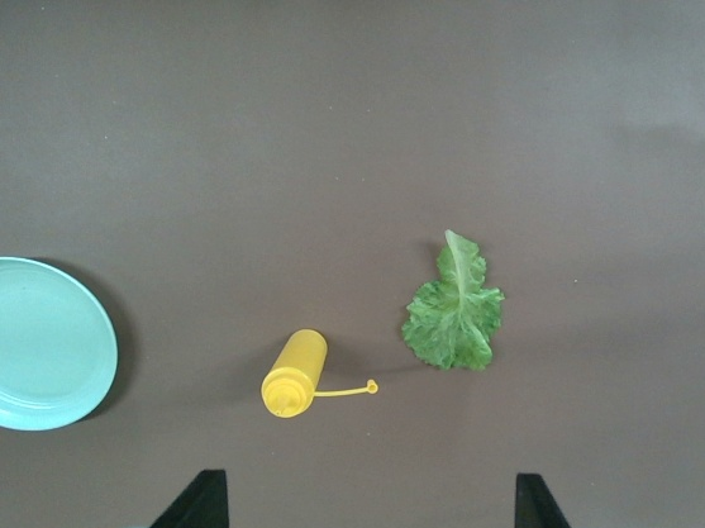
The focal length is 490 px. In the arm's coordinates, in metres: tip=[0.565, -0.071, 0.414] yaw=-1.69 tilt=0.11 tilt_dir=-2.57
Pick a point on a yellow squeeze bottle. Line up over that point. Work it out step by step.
Yellow squeeze bottle: at (291, 383)
Spot straight below the gripper: (370, 287)
Offset right in the picture ≈ -0.068 m
Offset up in the picture ≈ -0.051 m
Picture right, in the arm's axes = (cos(yaw), sin(yaw)) = (cos(-1.69), sin(-1.69)) = (-0.119, -0.993)
Picture up, in the arm's axes = (-sin(yaw), cos(yaw)) = (0.993, -0.119)
Move = offset right · picture right + offset up · picture up = -0.068 · (-0.119, -0.993) + (-0.051) · (0.993, -0.119) = (-0.043, 0.074) m
Goal = tip + move = (0.565, -0.071) + (-0.043, 0.074) = (0.522, 0.003) m
Length of the move = √((-0.043)² + 0.074²) = 0.086 m
Already lined up (within 0.02 m)? 0.086 ≥ 0.02, so no
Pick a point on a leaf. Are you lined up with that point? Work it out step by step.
Leaf: at (451, 326)
Spot straight below the gripper: (370, 287)
Offset right in the picture ≈ 0.092 m
Offset up in the picture ≈ -0.045 m
Picture right, in the arm's axes = (cos(yaw), sin(yaw)) = (cos(-1.69), sin(-1.69)) = (-0.119, -0.993)
Picture up, in the arm's axes = (-sin(yaw), cos(yaw)) = (0.993, -0.119)
Move = offset right · picture right + offset up · picture up = 0.092 · (-0.119, -0.993) + (-0.045) · (0.993, -0.119) = (-0.056, -0.086) m
Goal = tip + move = (0.565, -0.071) + (-0.056, -0.086) = (0.509, -0.157) m
Length of the move = √((-0.056)² + (-0.086)²) = 0.103 m
Lined up (within 0.02 m)? 0.103 ≥ 0.02, so no
